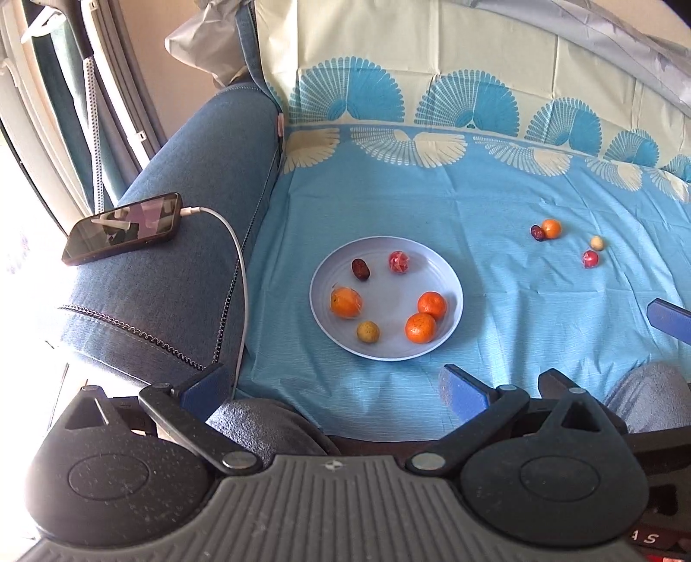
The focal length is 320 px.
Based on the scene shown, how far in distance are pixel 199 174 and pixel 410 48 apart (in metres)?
0.535

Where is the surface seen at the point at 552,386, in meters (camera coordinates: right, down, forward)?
(0.080, 0.036, 0.096)

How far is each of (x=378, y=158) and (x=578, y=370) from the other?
0.556 metres

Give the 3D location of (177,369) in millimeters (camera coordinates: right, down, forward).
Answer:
(-152, 77, 274)

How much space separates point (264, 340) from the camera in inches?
15.07

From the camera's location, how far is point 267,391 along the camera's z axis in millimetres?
341

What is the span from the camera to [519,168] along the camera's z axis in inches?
23.78

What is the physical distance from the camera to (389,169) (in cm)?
61.9

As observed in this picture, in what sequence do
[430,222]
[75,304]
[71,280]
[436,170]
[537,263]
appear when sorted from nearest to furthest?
1. [75,304]
2. [71,280]
3. [537,263]
4. [430,222]
5. [436,170]

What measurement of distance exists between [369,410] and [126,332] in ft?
0.868

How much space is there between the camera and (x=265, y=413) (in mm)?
295

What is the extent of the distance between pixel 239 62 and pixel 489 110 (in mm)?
623

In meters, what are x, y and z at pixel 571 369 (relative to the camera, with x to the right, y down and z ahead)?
(0.310, 0.107, 0.332)

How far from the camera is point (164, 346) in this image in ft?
0.878

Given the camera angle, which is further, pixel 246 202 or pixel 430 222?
pixel 430 222

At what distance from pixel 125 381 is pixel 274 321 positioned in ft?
0.662

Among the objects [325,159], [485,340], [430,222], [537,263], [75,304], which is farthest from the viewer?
[325,159]

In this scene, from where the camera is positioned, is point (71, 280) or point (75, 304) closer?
point (75, 304)

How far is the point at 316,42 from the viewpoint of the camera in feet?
1.798

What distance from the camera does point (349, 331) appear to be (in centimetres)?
39.2

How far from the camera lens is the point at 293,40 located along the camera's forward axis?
1.793ft

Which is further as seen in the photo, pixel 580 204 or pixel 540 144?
pixel 540 144

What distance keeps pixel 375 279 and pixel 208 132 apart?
1.220 feet
